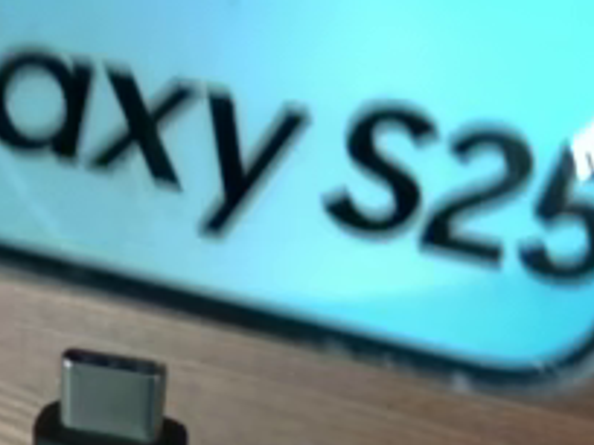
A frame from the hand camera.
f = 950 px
Point (557, 417) has a depth from the camera of 29.2 cm.
Point (10, 269) has a depth from the camera of 34.8 cm.
Point (214, 423) has a depth from the camera of 32.1 cm.
Point (199, 399) has a depth from the camera of 32.3 cm.
Point (508, 408) has a depth from the camera of 29.6 cm.
